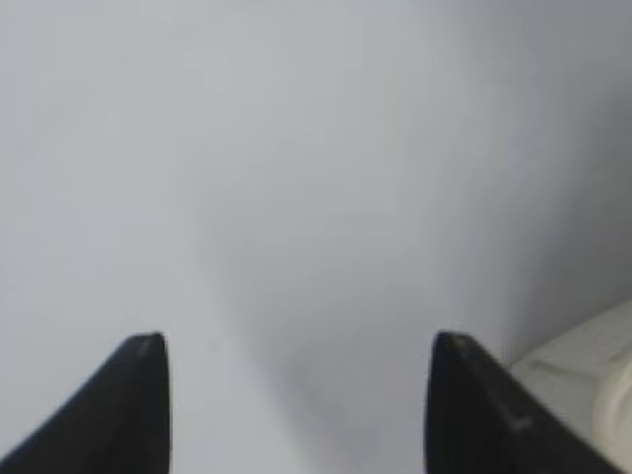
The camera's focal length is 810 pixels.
Q1. what is distance of the spot at pixel (408, 38) to the camera
A. 207 millimetres
B. 429 millimetres
A1. B

Q2. Is the spot at pixel (2, 318) less than 610 millimetres from the camera?
A. Yes
B. No
A2. A

Q3. How far is it from the spot at pixel (265, 346) over to the spot at pixel (588, 298)?
A. 162 millimetres
B. 264 millimetres
A3. A

Q4. How far is the spot at pixel (588, 298) from where the picture was taken?
A. 414 millimetres
B. 823 millimetres
A4. A

Q5. Find the distance between the spot at pixel (506, 278) and the camera.
A. 415 millimetres
B. 93 millimetres
C. 196 millimetres
A5. A

